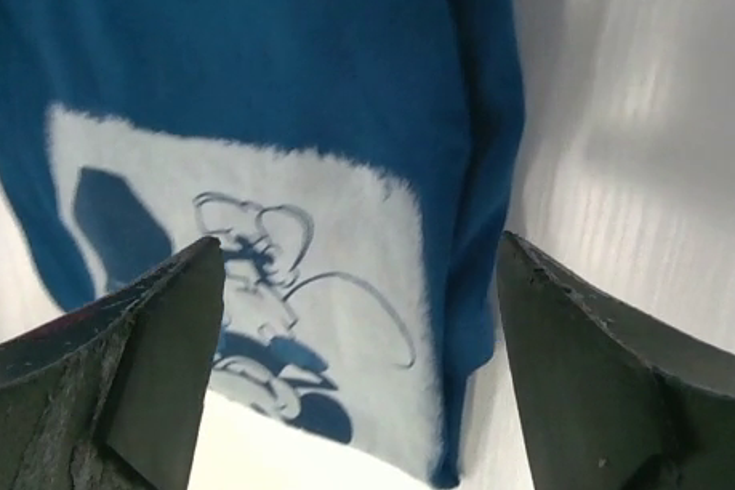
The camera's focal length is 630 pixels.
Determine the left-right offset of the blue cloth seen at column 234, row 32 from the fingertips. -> 3.8 cm left
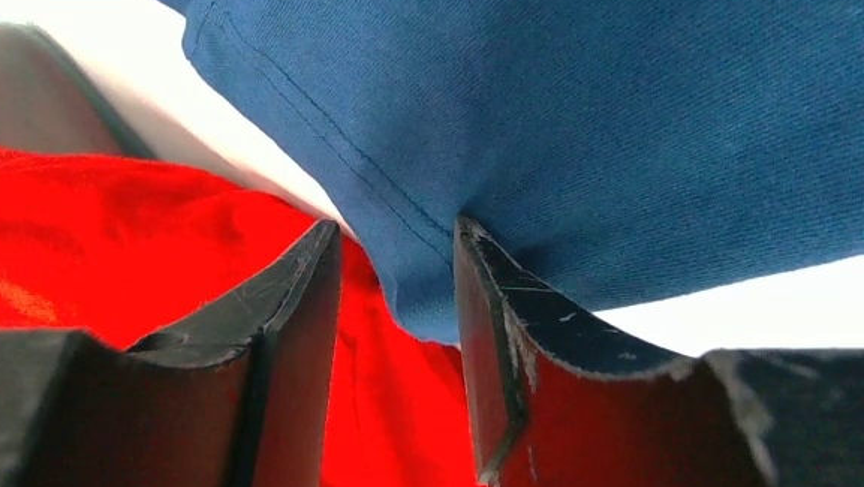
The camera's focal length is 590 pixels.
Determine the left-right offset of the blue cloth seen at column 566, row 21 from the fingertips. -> 2.9 cm right
